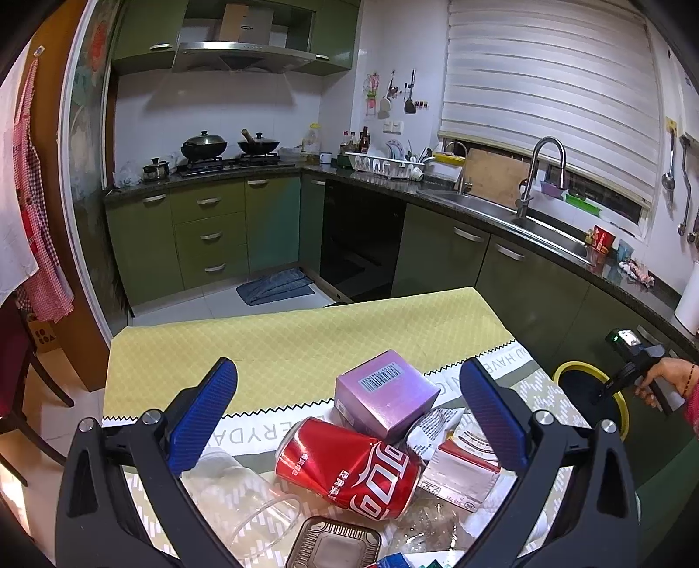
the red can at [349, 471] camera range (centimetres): 17
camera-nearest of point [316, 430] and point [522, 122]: point [316, 430]
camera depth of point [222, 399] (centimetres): 9
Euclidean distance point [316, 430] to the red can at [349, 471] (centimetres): 4
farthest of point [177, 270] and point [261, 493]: point [177, 270]
